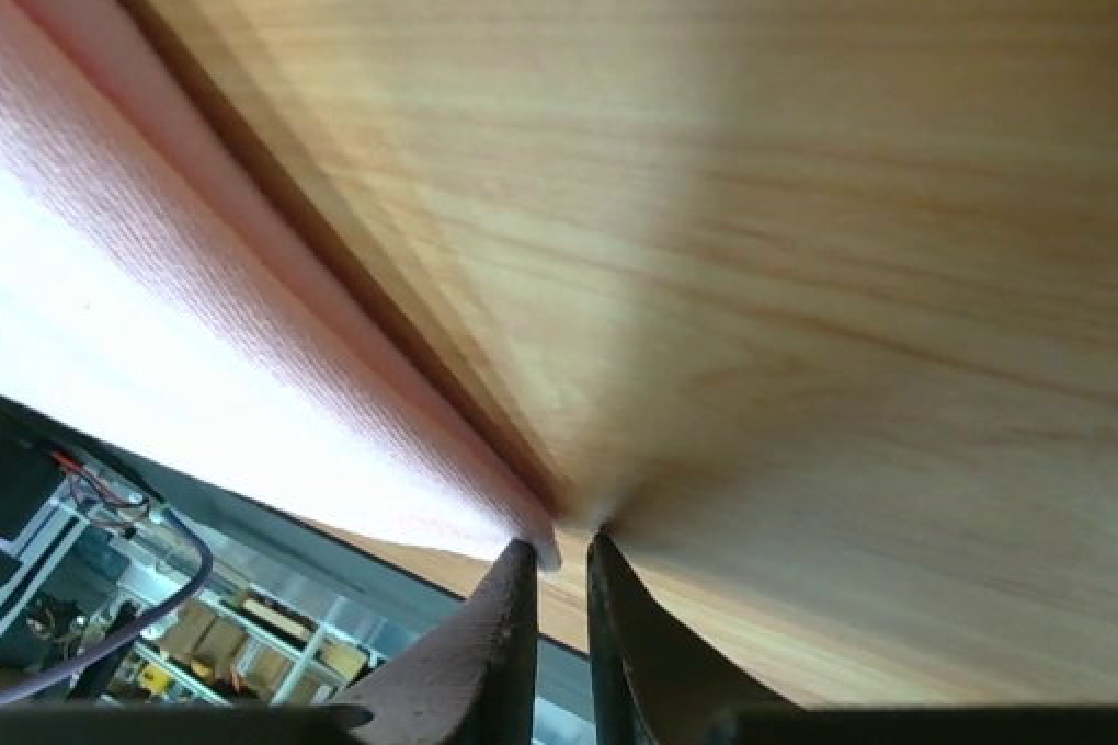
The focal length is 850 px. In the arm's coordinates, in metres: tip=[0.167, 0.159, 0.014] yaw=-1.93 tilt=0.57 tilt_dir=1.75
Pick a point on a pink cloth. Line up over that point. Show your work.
Pink cloth: pixel (86, 259)
Where the gripper would land: (576, 533)
Offset right in the picture ≈ -0.054 m
Offset up in the picture ≈ 0.065 m
Picture right, in the arm's axes = (cos(yaw), sin(yaw)) = (cos(-1.93), sin(-1.93)) = (-0.352, -0.936)
Picture up, in the arm's axes = (-sin(yaw), cos(yaw)) = (0.936, -0.352)
Move = offset right * picture right + offset up * picture up = -0.054 * (-0.352, -0.936) + 0.065 * (0.936, -0.352) = (0.080, 0.028) m
Target = tip + move = (0.167, 0.159) + (0.080, 0.028) = (0.247, 0.187) m
Distance to move = sqrt(0.080^2 + 0.028^2) = 0.085 m
Already lined up (within 0.02 m)? 0.085 >= 0.02, so no
